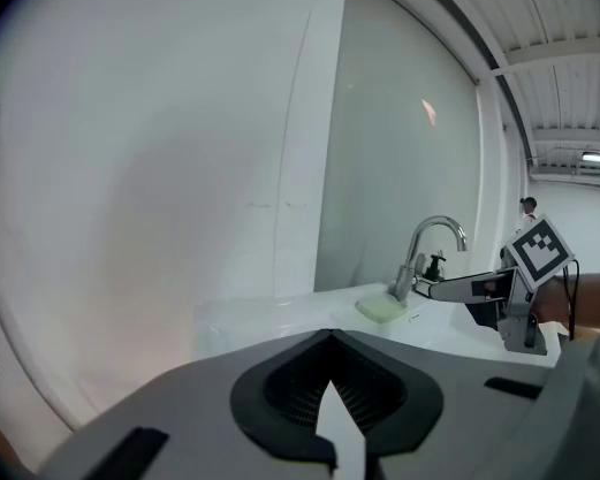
(1) distance from camera to the spot at <447, 218>?
Solution: 0.326 m.
(2) distance from camera to the spot at <389, 230>?
Solution: 0.641 m.
(3) distance from camera to the spot at <249, 210>?
Solution: 0.330 m.
(4) distance from camera to the spot at <214, 132>?
Solution: 0.287 m.
(5) distance from camera to the spot at <260, 242>?
Solution: 0.346 m.
(6) distance from camera to the spot at <382, 93>?
Solution: 0.532 m.
